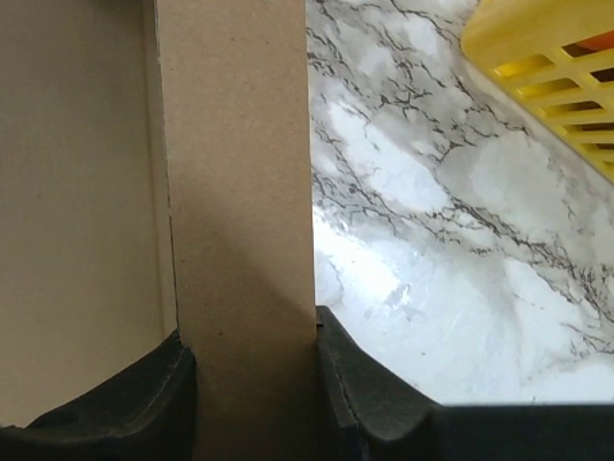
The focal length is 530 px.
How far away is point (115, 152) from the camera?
8.94 inches

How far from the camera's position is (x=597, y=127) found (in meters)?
0.235

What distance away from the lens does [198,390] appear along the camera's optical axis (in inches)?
4.06

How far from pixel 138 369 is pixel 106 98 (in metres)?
0.161

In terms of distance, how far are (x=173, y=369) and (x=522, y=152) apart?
0.232 metres

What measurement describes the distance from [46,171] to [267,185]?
15.4cm

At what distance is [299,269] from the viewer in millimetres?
111

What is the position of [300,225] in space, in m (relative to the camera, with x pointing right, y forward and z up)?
(-0.001, 0.109, 0.001)

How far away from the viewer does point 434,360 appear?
0.275 meters

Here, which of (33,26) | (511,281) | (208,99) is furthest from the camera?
(511,281)

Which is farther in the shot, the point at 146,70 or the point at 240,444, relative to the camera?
the point at 146,70

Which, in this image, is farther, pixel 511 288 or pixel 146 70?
pixel 511 288

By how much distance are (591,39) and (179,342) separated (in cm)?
16.4

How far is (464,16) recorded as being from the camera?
25.7cm

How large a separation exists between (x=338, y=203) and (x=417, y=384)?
0.104 meters

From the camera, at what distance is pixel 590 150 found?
0.255 meters

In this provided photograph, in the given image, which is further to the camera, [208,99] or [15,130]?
[15,130]

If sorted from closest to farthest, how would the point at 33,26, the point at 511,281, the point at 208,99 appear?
the point at 208,99
the point at 33,26
the point at 511,281

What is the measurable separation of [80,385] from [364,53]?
0.199 meters

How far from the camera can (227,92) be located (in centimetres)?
10.2

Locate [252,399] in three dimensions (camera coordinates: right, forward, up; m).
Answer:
(-0.012, 0.111, -0.036)

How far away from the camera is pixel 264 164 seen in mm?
106

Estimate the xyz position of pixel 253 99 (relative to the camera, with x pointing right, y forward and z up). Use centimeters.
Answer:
(-1.0, 10.4, 2.5)
